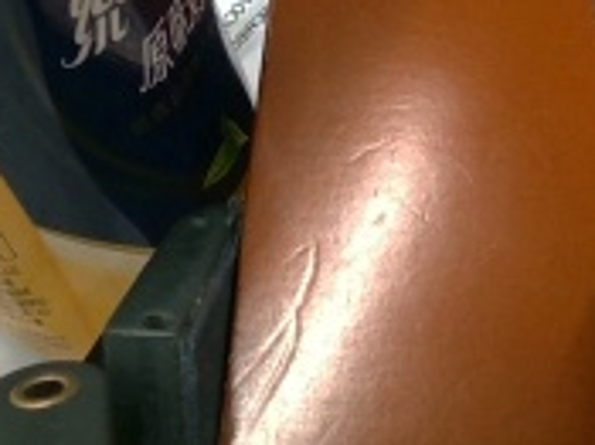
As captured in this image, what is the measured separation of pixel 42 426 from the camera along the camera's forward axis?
6.4cm

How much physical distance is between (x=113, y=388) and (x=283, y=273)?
2.2 centimetres

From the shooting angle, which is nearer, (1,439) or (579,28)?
(1,439)

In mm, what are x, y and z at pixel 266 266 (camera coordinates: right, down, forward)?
(-3, 5, 83)

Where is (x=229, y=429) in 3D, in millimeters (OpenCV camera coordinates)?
(-7, 21, 76)

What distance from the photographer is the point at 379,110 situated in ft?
0.299

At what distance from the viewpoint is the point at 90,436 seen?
0.206 feet

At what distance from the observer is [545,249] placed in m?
0.082

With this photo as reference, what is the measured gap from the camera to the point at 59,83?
7.5cm

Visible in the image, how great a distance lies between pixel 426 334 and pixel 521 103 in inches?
1.30

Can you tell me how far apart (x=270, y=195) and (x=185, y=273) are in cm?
1.4

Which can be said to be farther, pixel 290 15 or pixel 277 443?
pixel 290 15

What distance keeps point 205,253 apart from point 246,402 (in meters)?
0.017

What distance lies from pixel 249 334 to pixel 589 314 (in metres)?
0.037

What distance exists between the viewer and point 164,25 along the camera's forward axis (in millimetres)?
80

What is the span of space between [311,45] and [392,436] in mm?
51

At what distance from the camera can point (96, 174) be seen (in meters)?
0.088

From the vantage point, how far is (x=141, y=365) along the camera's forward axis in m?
0.071

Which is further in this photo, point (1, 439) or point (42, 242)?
point (42, 242)

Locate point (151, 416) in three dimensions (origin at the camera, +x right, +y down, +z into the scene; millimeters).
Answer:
(-14, 19, 72)

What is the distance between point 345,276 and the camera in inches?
3.22
